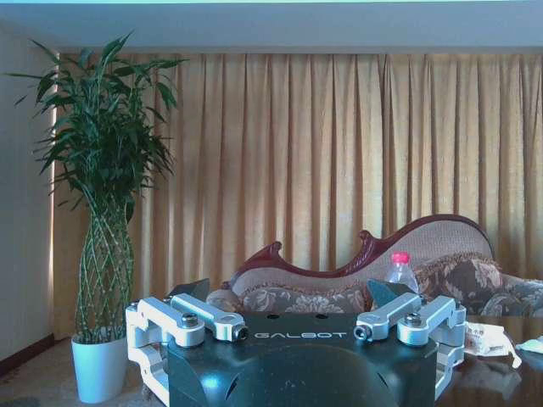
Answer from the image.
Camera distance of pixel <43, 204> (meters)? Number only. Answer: 2.56
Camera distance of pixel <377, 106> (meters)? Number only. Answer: 2.63
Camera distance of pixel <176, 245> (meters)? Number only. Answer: 2.67
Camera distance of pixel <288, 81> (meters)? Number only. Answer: 2.68
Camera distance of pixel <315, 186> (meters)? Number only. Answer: 2.67
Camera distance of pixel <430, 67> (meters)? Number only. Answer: 2.69
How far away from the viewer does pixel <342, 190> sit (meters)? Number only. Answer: 2.65
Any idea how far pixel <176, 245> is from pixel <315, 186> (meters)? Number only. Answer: 1.20
